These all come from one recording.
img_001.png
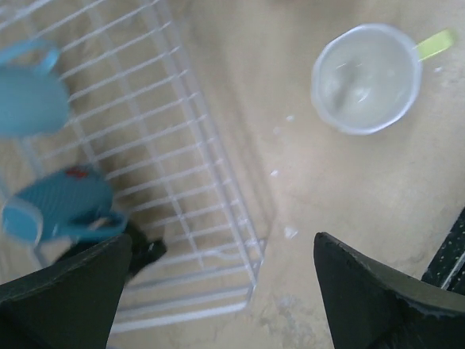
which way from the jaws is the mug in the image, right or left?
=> left
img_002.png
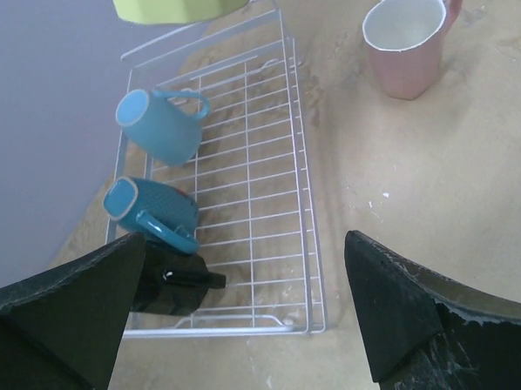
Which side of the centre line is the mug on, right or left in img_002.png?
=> right
